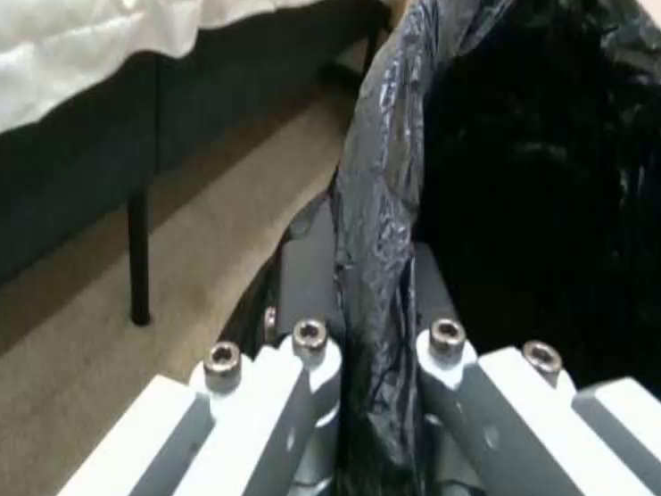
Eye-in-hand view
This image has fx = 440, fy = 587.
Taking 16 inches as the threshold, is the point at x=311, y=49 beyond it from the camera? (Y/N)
Y.
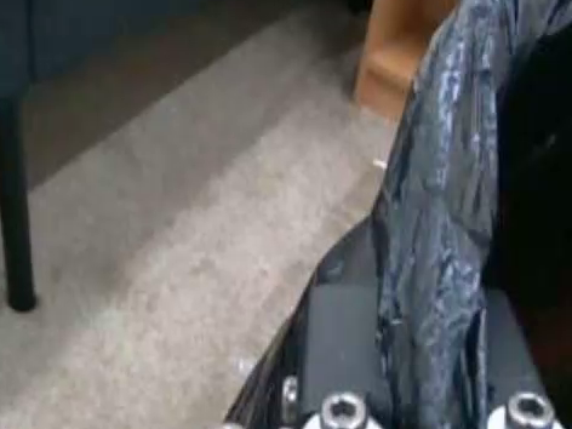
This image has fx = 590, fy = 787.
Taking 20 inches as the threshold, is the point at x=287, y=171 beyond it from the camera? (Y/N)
Y.
